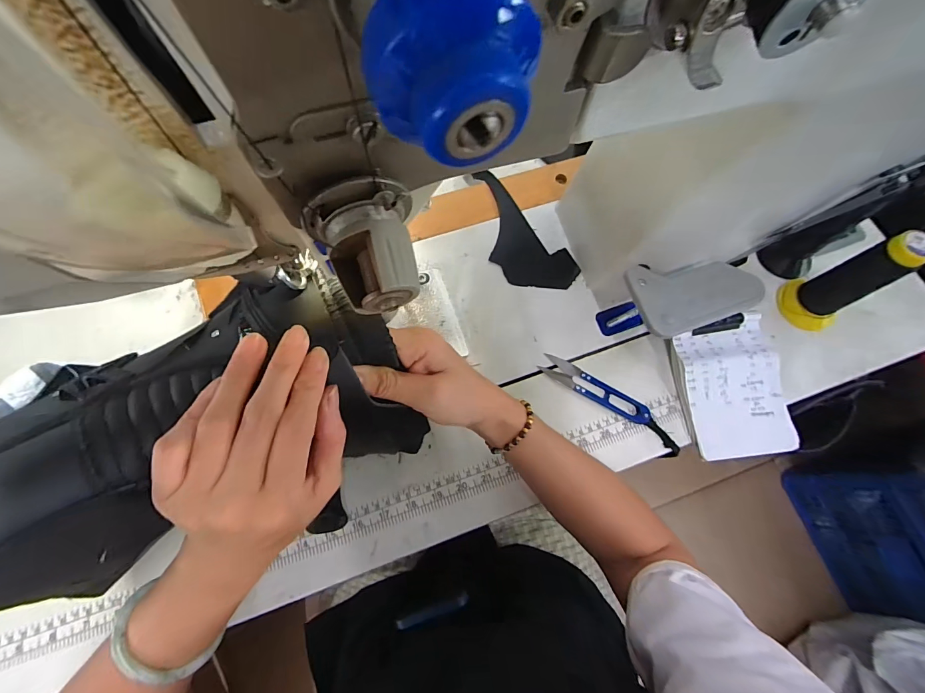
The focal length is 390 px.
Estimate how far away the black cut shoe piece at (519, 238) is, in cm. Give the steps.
Opposite edges: (472, 175), (575, 280)
True span ≈ 16.6 cm
Apparent span = √((575 - 472)² + (280 - 175)²) = 147 px
Depth = focal length · true span / apparent span = 390 · 16.6 / 147 = 44.0 cm
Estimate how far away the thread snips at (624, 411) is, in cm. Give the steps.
Opposite edges: (545, 354), (680, 449)
True span ≈ 16.9 cm
Apparent span = √((680 - 545)² + (449 - 354)²) = 165 px
Depth = focal length · true span / apparent span = 390 · 16.9 / 165 = 39.9 cm
